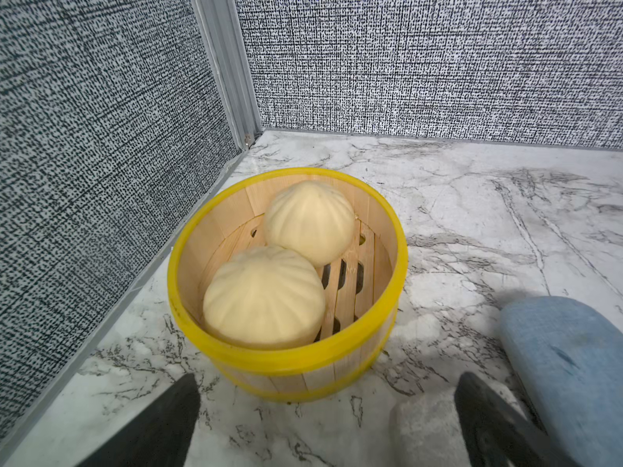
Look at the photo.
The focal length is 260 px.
- Distance, point (264, 386) to the yellow steamer basket at (286, 360) in inches? Roughly is fine. It may not be in the frame, in which case answer None.
- approximately 1 inch
